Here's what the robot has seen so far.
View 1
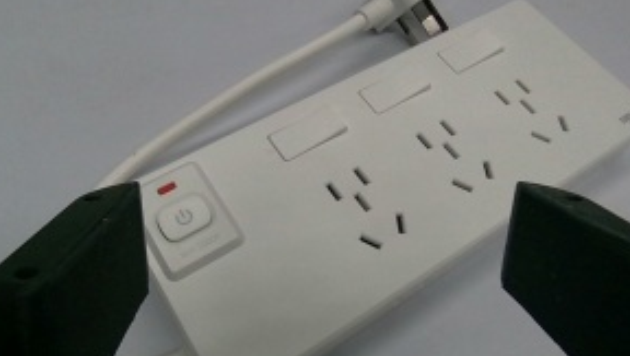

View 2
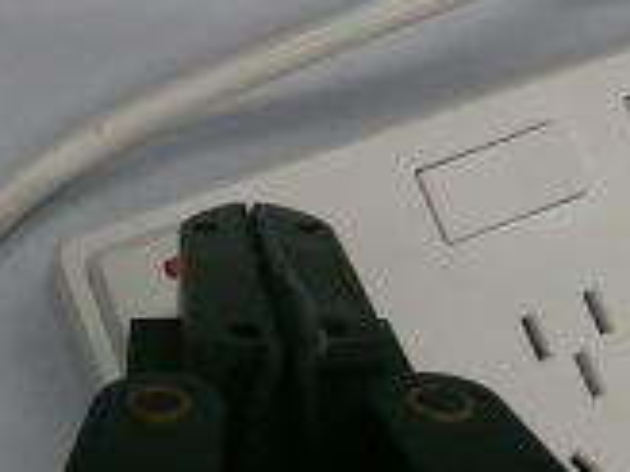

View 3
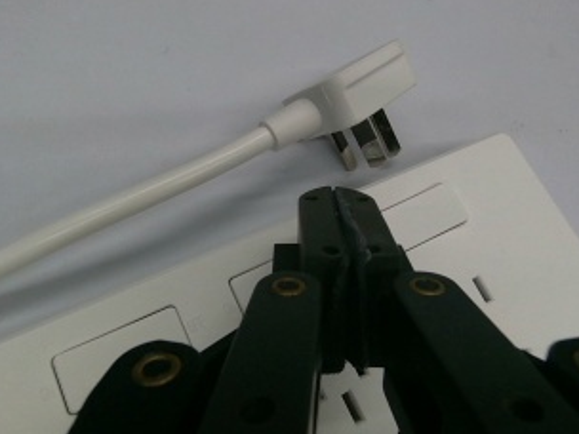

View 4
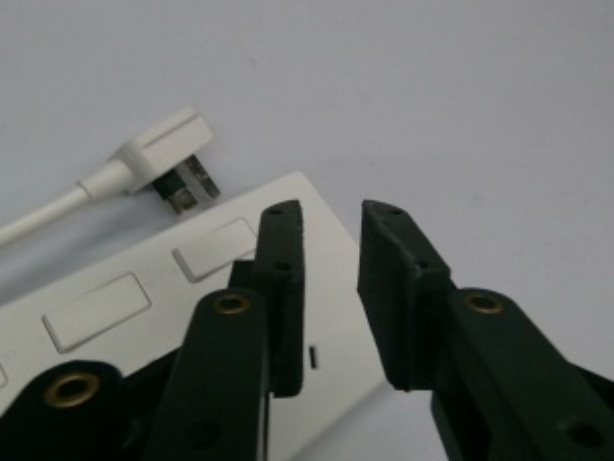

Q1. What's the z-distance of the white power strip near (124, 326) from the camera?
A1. 13.6 cm

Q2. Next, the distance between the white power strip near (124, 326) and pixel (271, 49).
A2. 17.2 cm

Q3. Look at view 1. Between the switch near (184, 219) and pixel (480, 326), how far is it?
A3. 11.8 cm

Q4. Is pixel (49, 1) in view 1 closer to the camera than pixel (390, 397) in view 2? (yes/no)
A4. no

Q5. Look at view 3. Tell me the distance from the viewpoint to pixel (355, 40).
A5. 17.3 cm

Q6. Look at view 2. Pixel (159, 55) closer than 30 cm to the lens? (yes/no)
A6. yes

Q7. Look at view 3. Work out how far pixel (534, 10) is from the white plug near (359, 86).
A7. 13.8 cm

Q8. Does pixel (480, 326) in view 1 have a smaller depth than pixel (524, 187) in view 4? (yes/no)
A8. yes

